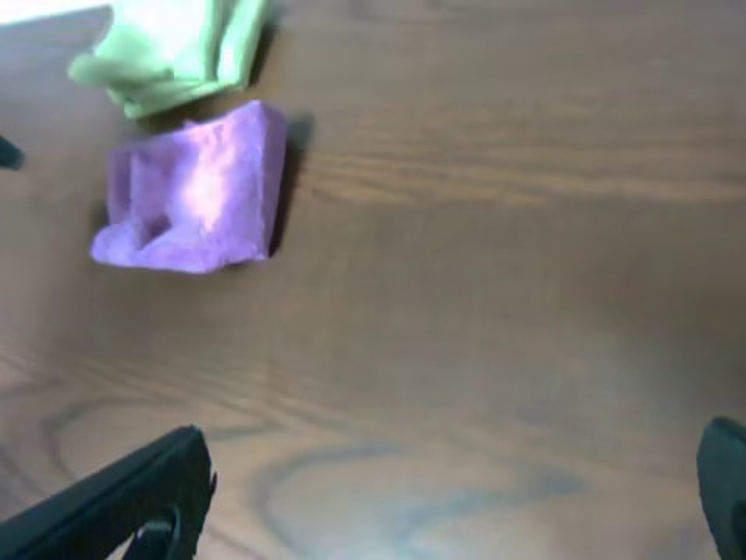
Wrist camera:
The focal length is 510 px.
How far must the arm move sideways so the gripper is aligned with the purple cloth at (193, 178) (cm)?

left by 21.5 centimetres

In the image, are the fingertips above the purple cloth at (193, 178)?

no

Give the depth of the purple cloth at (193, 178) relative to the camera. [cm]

42.8 centimetres

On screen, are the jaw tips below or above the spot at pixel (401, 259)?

below

